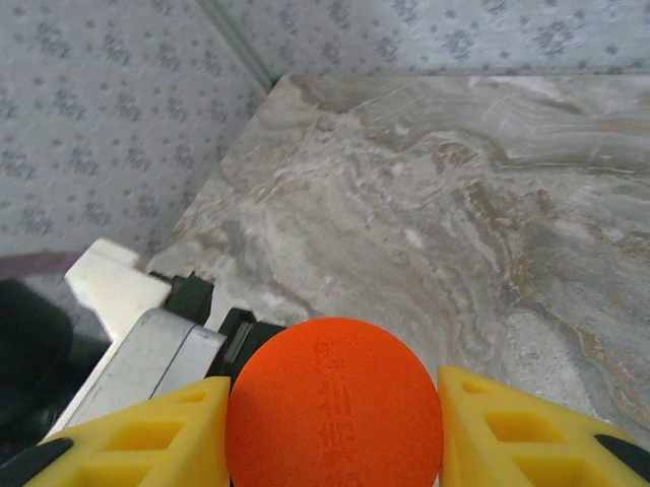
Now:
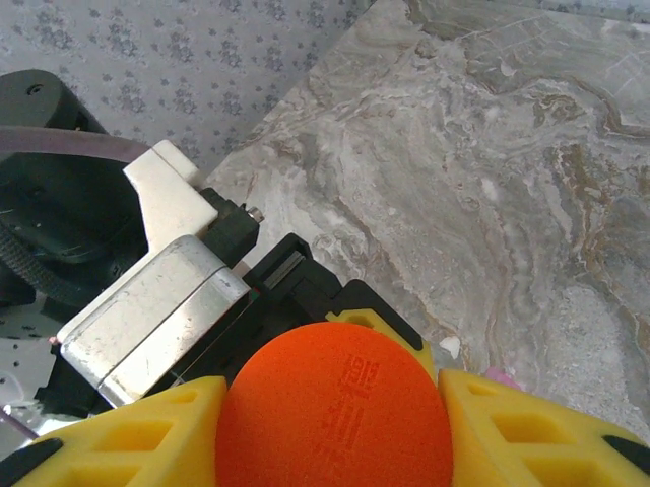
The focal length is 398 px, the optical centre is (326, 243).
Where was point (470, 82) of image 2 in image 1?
[372, 146]
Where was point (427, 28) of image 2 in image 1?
[322, 106]
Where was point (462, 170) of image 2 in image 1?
[384, 226]
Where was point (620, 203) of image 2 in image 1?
[529, 226]
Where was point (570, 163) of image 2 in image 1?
[477, 200]
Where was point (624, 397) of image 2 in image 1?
[592, 412]
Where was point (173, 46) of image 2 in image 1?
[75, 162]
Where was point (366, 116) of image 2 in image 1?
[283, 193]
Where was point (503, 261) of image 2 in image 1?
[444, 304]
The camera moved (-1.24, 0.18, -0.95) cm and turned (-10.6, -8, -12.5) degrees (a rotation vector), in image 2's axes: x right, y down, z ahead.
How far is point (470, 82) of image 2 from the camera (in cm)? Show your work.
Match in image 1: (372, 146)
Lens distortion: small
Corrected for the turn = (372, 146) rotated by (10.6, 8, 12.5) degrees = (465, 80)
Shift in x = 465 − 470 = -5 px, too small to triangulate
Depth ≈ 52.4 cm
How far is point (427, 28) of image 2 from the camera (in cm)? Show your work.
Match in image 1: (322, 106)
Lens distortion: small
Corrected for the turn = (322, 106) rotated by (10.6, 8, 12.5) degrees = (421, 24)
Shift in x = 421 − 427 = -6 px, too small to triangulate
Depth ≈ 61.7 cm
